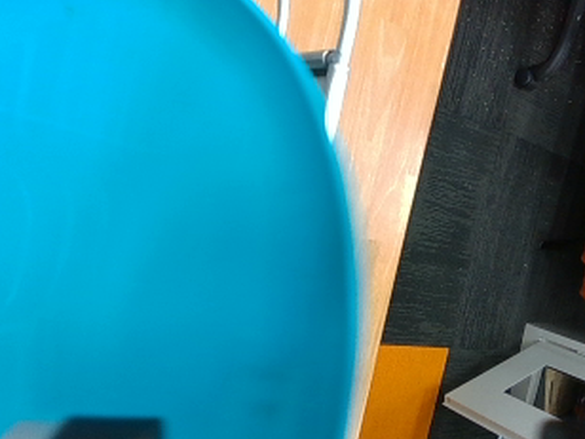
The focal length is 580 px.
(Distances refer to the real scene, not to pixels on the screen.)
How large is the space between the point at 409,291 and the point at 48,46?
1.376 m

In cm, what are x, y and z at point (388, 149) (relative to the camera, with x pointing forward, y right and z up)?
(35.7, 5.9, 4.3)

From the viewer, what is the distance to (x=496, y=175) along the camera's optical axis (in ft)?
5.189

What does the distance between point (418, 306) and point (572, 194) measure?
69.8cm

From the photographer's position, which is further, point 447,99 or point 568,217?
point 568,217

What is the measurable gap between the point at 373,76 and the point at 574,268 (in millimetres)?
1782

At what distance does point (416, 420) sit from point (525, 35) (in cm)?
107.1

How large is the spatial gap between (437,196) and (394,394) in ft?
1.701

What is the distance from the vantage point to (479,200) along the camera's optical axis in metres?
1.559

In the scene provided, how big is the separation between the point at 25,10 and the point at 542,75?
1.566m

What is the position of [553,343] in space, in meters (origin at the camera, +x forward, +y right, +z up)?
(1.757, 0.792, -0.374)

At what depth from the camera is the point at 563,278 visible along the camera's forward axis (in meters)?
1.851

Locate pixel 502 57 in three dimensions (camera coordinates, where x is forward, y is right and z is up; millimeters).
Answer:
(1517, 548, 421)

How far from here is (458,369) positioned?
162.8 centimetres

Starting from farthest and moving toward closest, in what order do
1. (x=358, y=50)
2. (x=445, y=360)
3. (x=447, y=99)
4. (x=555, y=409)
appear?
(x=555, y=409) → (x=445, y=360) → (x=447, y=99) → (x=358, y=50)

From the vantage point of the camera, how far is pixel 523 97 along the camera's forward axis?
1593 mm

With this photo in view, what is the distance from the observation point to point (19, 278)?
16.7 cm

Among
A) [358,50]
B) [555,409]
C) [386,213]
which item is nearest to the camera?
[358,50]

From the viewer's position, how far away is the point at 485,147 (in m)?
1.536

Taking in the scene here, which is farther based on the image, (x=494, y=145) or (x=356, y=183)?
(x=494, y=145)

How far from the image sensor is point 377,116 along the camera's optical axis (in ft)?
1.142

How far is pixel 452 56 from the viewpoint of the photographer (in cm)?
141.5

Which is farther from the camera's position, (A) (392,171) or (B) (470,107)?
(B) (470,107)
